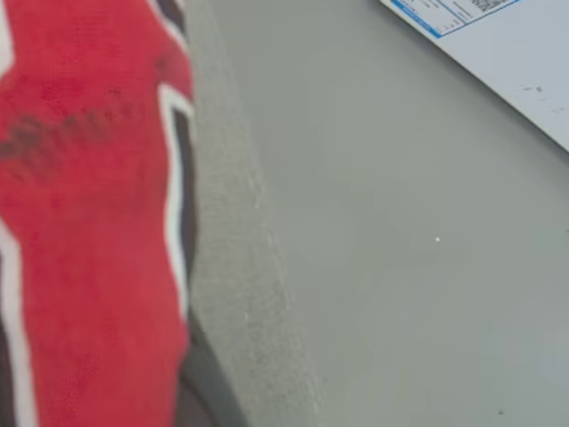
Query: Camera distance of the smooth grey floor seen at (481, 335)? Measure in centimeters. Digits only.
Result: 80.0
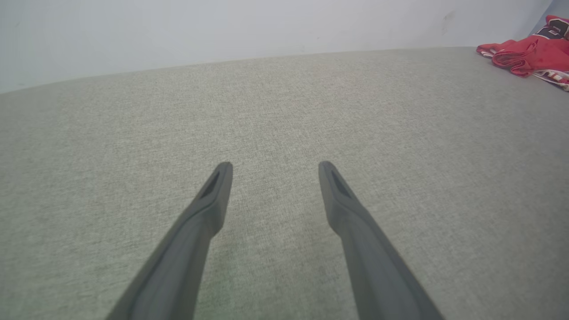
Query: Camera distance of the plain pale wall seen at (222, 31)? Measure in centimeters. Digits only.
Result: 48.6
